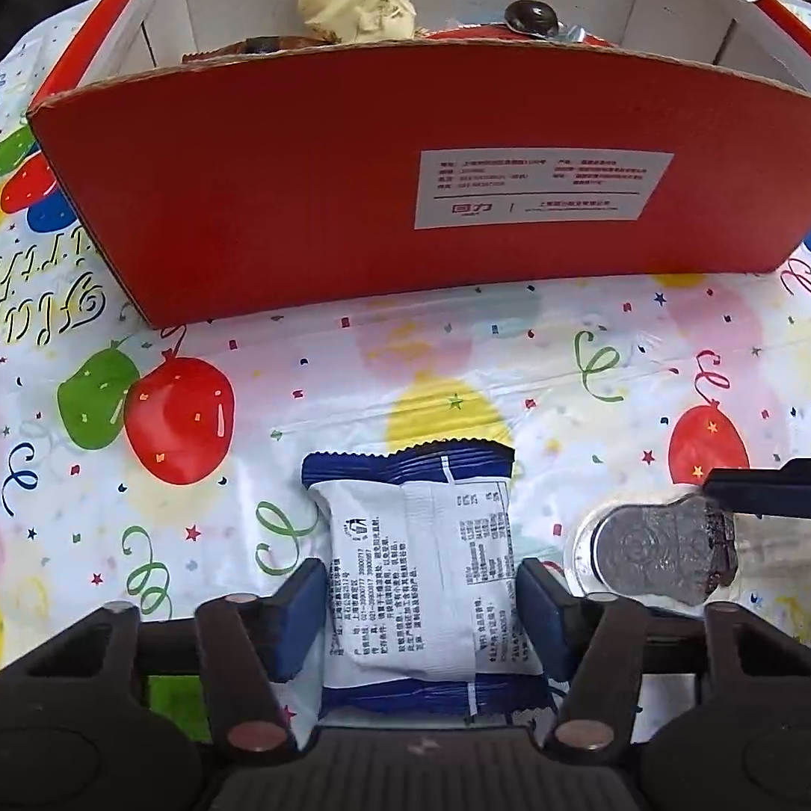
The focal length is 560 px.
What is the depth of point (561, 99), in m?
0.122
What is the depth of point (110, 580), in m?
0.161
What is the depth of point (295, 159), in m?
0.131
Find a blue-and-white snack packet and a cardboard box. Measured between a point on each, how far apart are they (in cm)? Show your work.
Blue-and-white snack packet: pixel (425, 632), depth ≈ 14.1 cm
Cardboard box: pixel (242, 184), depth ≈ 13.6 cm
Offset across the image ≈ 13.0 cm
Depth offset = 14.1 - 13.6 = 0.5 cm
Distance = √(offset across the image² + depth offset²) = √(13.0² + 0.5²) = 13.0 cm
